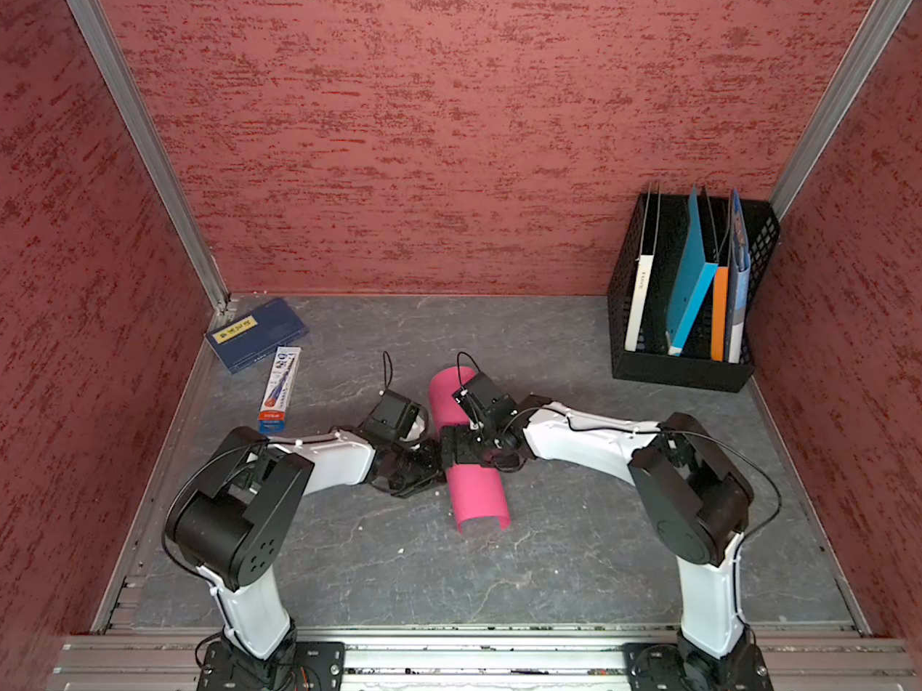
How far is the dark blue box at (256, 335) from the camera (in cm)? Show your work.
Opposite edges: (216, 355), (296, 315)
Actual size ≈ 18.7 cm
Size in the image = √((296 − 216)² + (355 − 315)²) = 89 px
Focal length ≈ 530 px
Depth = focal length × actual size ÷ size in the image = 530 × 18.7 ÷ 89 = 111.4 cm
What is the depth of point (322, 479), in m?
0.60
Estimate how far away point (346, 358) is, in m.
1.12
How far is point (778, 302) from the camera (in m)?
1.07
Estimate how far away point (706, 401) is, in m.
1.06
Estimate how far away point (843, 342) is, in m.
0.89
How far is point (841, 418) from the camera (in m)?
0.90
